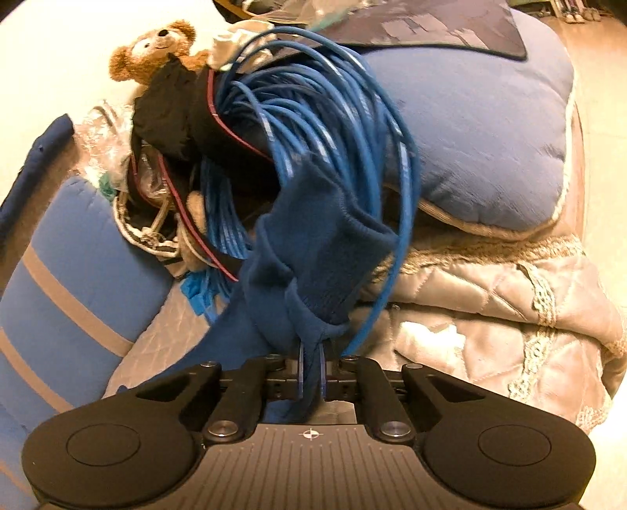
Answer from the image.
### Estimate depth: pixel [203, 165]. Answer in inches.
12.5 in.

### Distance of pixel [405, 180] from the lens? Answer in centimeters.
15.7 cm.

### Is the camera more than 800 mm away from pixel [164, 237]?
No.

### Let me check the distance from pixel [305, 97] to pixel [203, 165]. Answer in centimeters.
17.3 cm.

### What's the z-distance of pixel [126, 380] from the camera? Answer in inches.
15.3 in.

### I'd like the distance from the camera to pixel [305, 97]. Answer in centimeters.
19.6 cm.

